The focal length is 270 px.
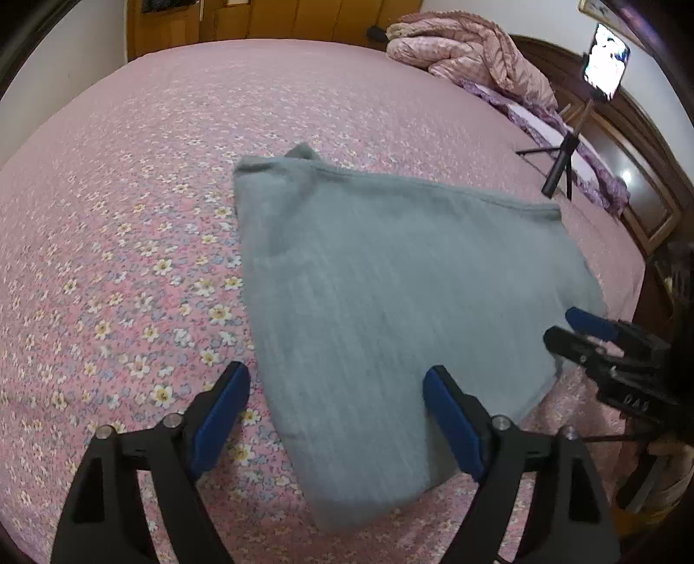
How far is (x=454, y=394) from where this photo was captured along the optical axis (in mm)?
88

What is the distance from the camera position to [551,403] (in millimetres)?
135

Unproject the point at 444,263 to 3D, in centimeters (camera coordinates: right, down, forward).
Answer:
(6.6, -2.0, 15.1)

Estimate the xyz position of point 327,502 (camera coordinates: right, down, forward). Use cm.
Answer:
(-0.3, 8.5, 8.6)

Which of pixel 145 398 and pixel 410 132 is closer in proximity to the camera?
pixel 145 398

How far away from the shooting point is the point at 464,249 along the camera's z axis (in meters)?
0.162

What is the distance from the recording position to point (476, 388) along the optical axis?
0.390ft

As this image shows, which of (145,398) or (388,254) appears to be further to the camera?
(388,254)

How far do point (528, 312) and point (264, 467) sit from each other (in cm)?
18.5

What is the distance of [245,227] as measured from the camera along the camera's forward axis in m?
0.137

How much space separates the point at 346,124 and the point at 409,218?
0.175 metres

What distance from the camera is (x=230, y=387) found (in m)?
0.089

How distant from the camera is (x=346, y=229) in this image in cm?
14.7

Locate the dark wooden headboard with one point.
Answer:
(641, 173)

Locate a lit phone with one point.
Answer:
(605, 67)

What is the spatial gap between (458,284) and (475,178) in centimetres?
19.6

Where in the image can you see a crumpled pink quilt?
[469,52]

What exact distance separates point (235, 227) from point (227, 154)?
3.67 inches

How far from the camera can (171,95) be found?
26.5 cm
